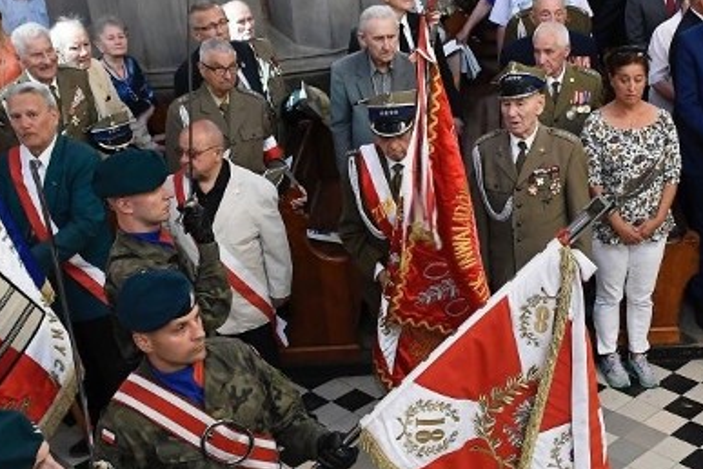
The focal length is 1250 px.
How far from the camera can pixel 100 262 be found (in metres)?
5.99

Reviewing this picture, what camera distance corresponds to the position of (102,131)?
6.14 m

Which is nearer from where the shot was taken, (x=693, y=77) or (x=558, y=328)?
(x=558, y=328)

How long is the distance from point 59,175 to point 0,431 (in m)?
2.85

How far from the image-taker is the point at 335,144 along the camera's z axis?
7.02 m

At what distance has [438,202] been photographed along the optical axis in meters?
5.41

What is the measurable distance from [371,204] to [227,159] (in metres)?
0.77

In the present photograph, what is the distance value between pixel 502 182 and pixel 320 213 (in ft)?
4.92

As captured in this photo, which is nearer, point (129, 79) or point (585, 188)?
point (585, 188)

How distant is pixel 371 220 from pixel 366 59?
3.98 ft

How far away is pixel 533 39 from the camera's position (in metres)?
6.66

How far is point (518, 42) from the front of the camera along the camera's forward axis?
7.14m

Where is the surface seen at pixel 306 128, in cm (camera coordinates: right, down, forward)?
(-26, -62, 747)

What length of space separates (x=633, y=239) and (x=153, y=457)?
3.09 metres

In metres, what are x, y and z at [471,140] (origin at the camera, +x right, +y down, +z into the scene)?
(0.76, -0.59, 7.92)

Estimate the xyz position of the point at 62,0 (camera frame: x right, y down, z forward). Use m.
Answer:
(-2.00, -1.63, 9.26)

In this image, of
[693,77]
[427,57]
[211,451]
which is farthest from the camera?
[693,77]

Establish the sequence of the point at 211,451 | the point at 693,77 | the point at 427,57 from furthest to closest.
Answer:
the point at 693,77 > the point at 427,57 > the point at 211,451

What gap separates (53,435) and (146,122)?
2180 millimetres

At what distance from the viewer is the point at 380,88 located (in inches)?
264

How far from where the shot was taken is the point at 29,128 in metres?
5.81

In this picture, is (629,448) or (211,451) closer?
(211,451)

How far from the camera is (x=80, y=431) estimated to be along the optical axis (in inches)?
258
